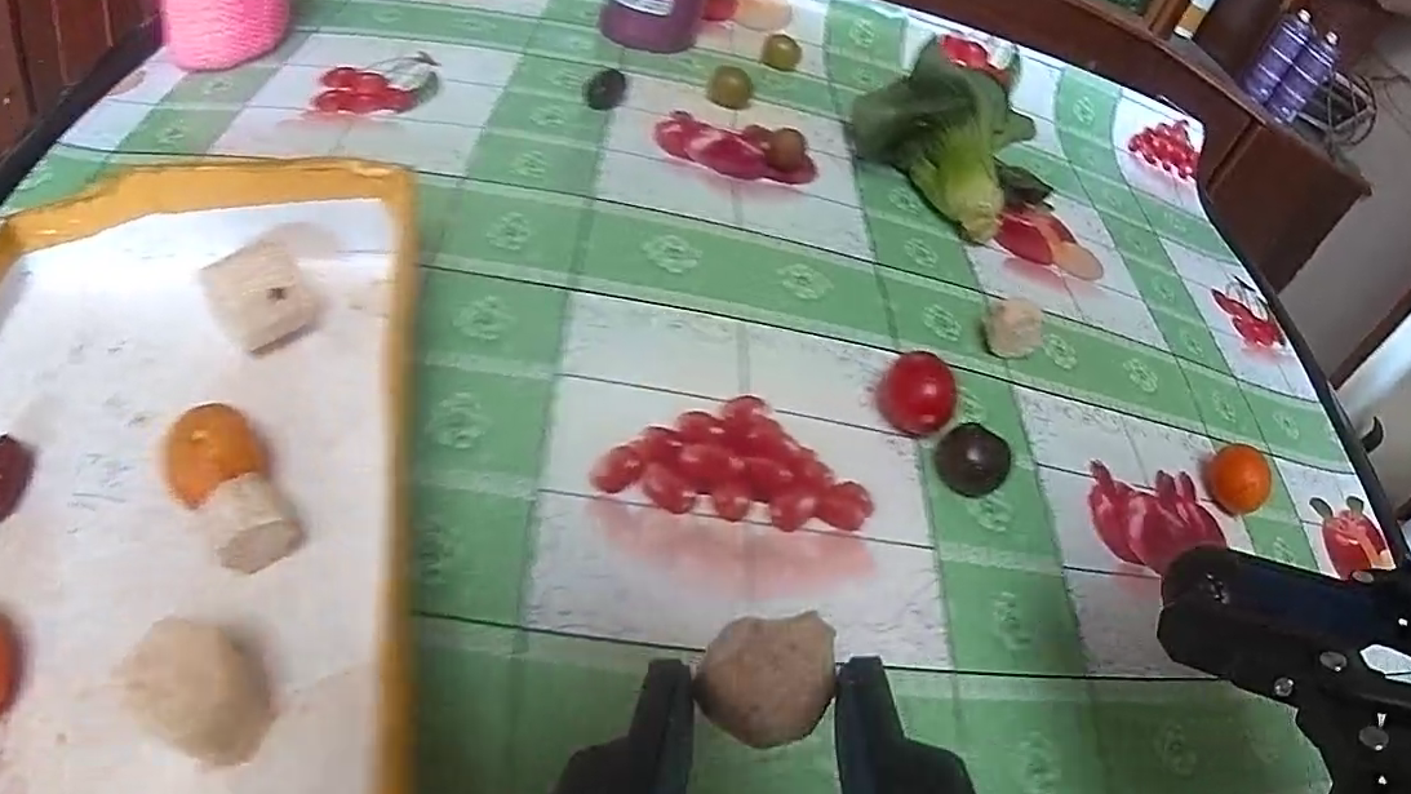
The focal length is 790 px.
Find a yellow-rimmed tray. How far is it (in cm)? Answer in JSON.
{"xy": [101, 284], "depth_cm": 22.3}
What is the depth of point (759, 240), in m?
0.347
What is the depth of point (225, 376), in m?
0.223
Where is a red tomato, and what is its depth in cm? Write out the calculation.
Pixel: (918, 395)
Endpoints: (895, 428), (941, 359)
Apparent size = √((941 - 895)² + (428 - 359)²) = 83 px
Physical size ≈ 3.1 cm
Distance = focal length × physical size / apparent size = 790 × 3.1 / 83 = 29.5 cm
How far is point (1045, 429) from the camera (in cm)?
33.4
